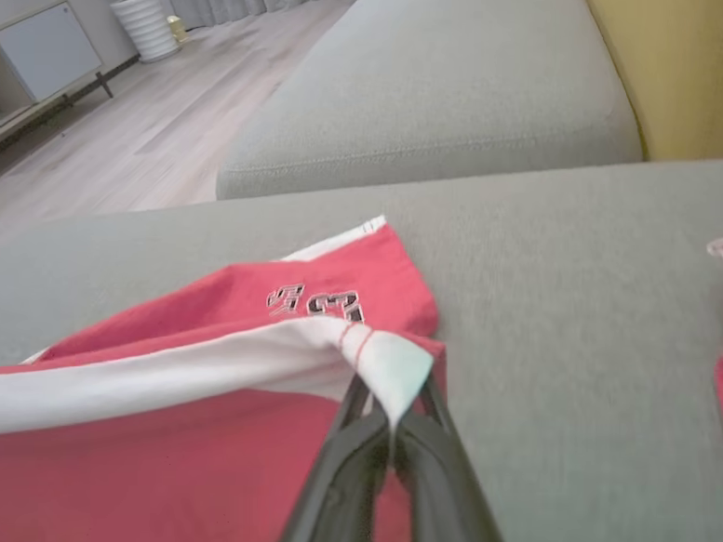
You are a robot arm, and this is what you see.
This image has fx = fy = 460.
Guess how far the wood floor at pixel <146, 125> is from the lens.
218 cm

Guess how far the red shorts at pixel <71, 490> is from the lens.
18 cm

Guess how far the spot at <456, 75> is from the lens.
63 cm

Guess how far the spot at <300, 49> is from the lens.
254 cm

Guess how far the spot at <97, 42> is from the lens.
310 cm

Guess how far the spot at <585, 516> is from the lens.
17 cm

